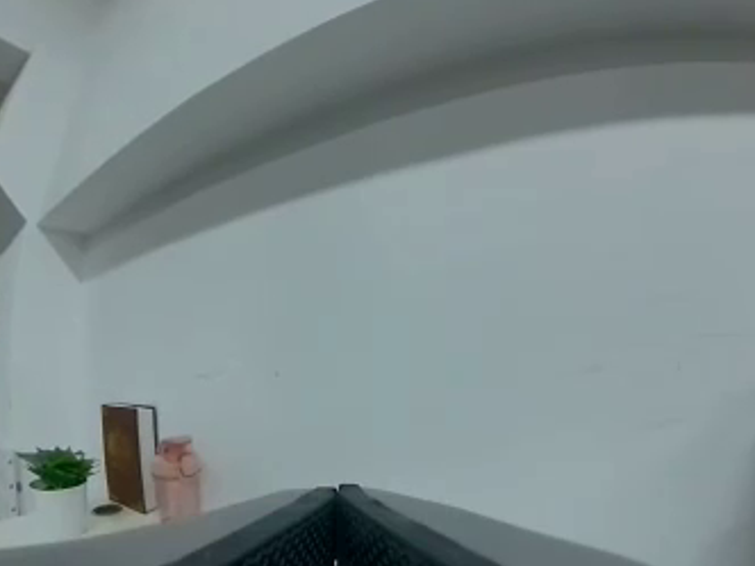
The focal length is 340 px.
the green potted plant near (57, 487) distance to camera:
46.1 cm.
